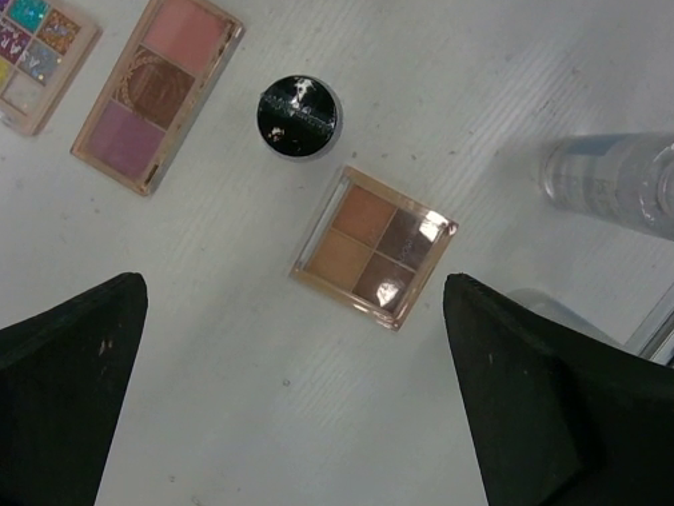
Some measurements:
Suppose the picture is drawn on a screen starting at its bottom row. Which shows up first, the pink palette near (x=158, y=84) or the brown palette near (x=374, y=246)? the brown palette
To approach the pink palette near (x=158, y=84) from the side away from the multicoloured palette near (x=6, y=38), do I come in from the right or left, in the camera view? right
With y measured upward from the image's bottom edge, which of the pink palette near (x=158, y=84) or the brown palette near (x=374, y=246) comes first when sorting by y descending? the pink palette
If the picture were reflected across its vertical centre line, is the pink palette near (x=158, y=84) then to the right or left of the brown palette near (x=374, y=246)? right
